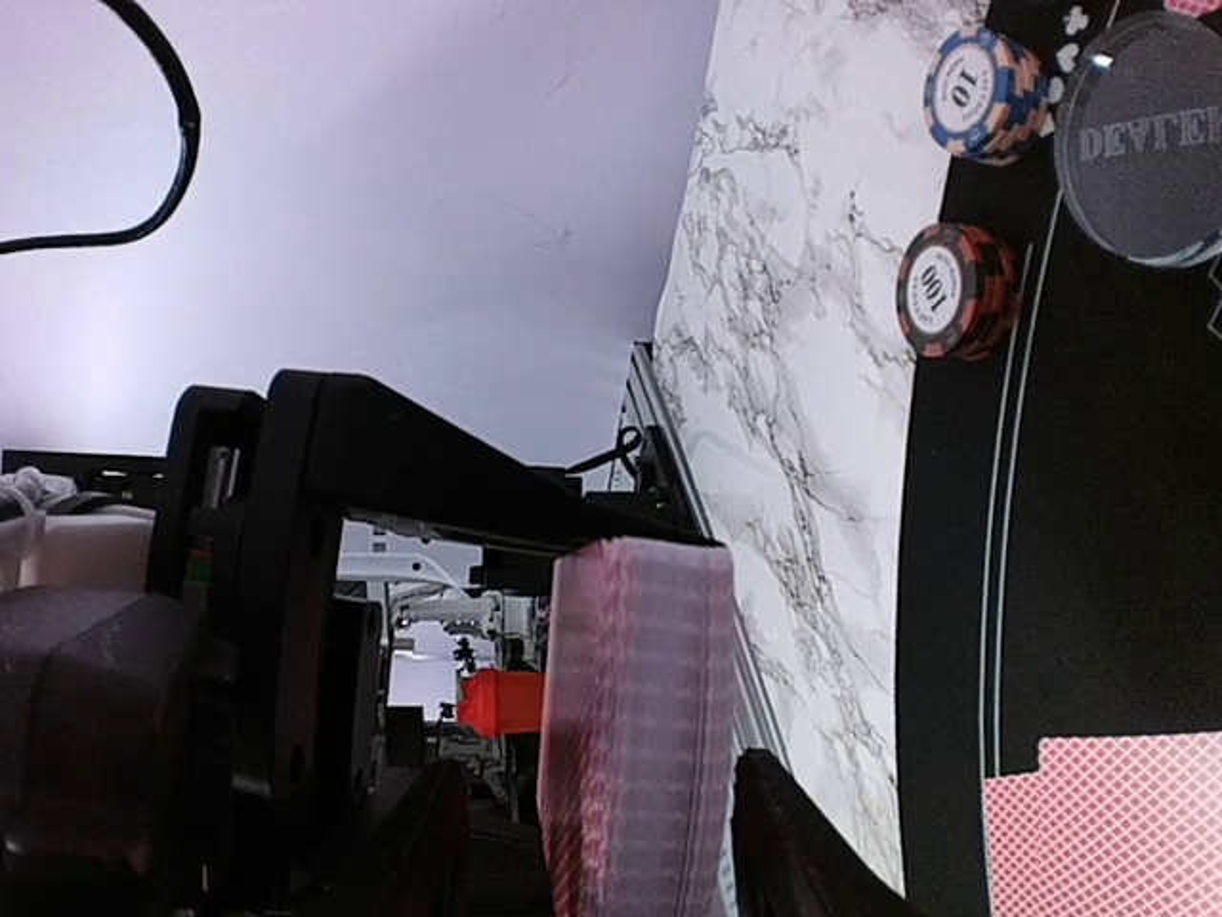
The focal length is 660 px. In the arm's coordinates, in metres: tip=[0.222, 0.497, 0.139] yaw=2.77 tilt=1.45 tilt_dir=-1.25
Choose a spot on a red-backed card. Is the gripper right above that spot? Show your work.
Red-backed card: at (1096, 849)
Going straight down, the gripper lands at: (602, 787)
Error right in the picture ≈ -0.007 m, ignoring height (the point only appears right of the landing spot because of the viewpoint)
Error up in the picture ≈ -0.037 m
Picture right, in the arm's axes = (cos(yaw), sin(yaw)) = (cos(2.77), sin(2.77)) = (-0.932, 0.363)
Picture up, in the arm's axes = (-sin(yaw), cos(yaw)) = (-0.363, -0.932)
Move = error right × picture right + error up × picture up = -0.007 × (-0.932, 0.363) + (-0.037) × (-0.363, -0.932) = (0.020, 0.032) m
Target = tip + move = (0.222, 0.497) + (0.020, 0.032) = (0.242, 0.529) m
Length of the move = √(0.020² + 0.032²) = 0.038 m
Lined up (within 0.02 m)? 0.038 ≥ 0.02, so no
